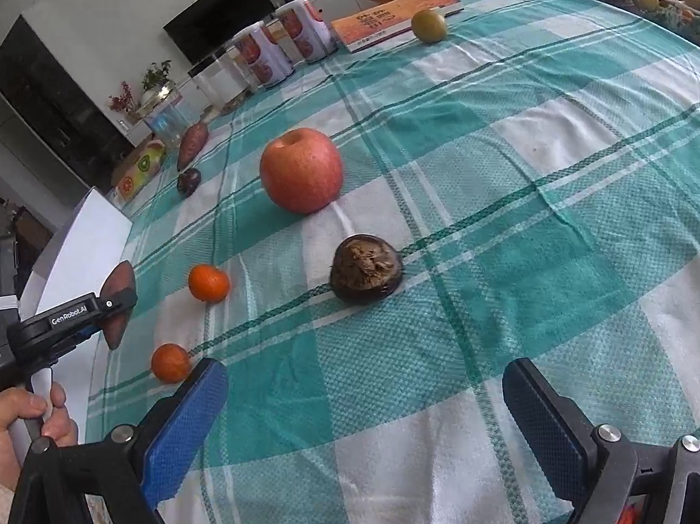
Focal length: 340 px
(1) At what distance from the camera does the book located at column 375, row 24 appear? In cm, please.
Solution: 44.9 cm
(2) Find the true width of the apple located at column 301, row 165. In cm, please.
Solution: 6.3 cm
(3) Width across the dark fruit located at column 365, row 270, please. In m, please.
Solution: 0.040 m
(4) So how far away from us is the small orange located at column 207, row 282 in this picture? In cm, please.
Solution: 24.2 cm
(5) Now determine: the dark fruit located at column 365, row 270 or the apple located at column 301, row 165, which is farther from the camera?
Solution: the apple
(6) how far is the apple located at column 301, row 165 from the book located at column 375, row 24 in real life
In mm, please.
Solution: 389 mm
